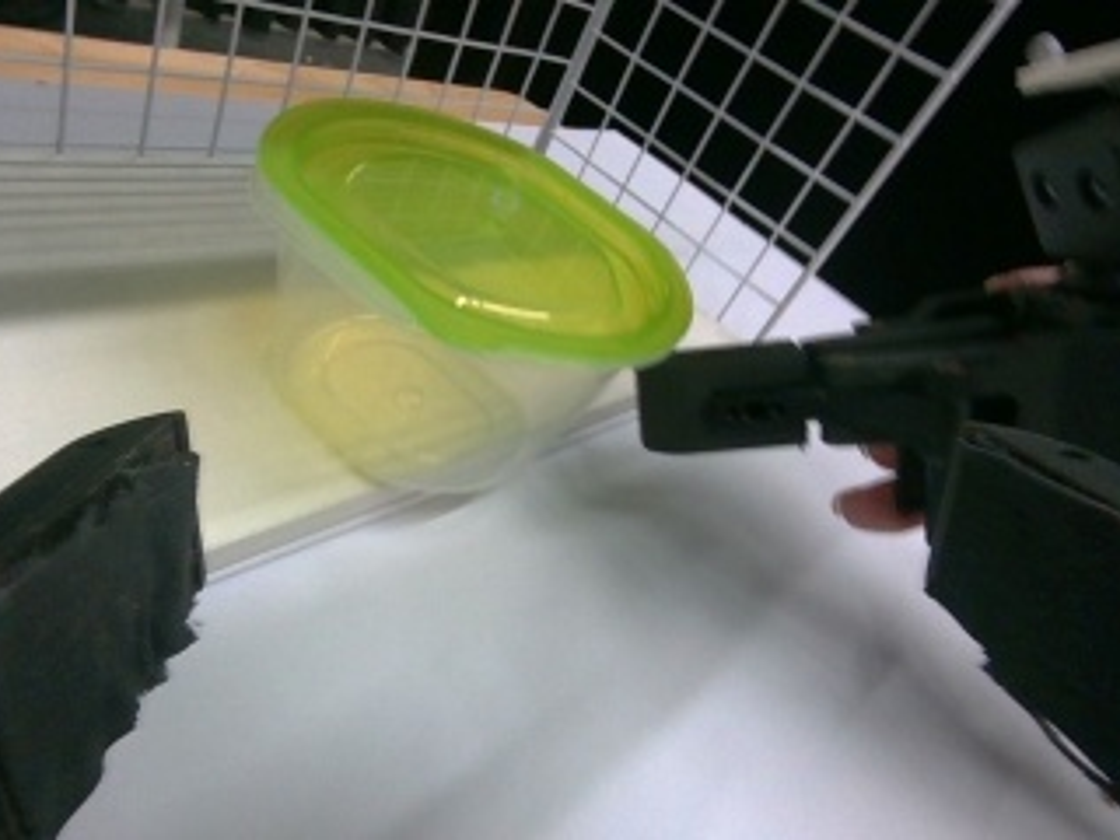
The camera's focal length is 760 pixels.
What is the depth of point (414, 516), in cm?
20.5
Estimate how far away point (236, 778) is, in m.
0.14
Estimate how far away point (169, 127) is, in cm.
29.4
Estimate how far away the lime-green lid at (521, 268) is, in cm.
17.7
